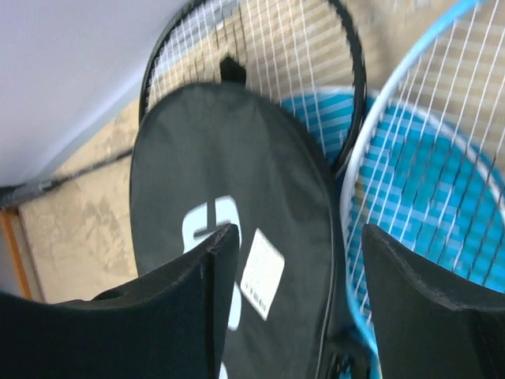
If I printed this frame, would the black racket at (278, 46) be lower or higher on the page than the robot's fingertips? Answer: higher
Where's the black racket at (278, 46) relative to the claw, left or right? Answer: left
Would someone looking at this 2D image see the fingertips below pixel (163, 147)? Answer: yes
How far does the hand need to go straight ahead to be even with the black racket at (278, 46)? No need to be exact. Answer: 0.16 metres
